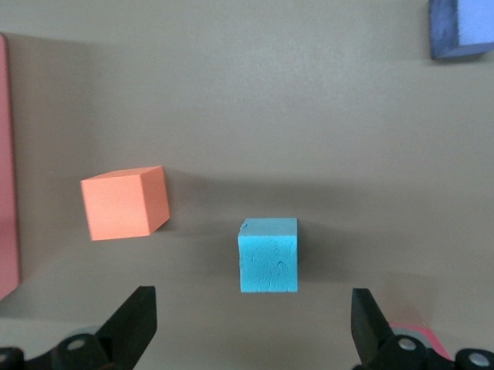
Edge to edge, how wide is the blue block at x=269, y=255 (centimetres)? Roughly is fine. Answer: 6 cm
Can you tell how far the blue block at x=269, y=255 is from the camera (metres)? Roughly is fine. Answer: 0.32 m
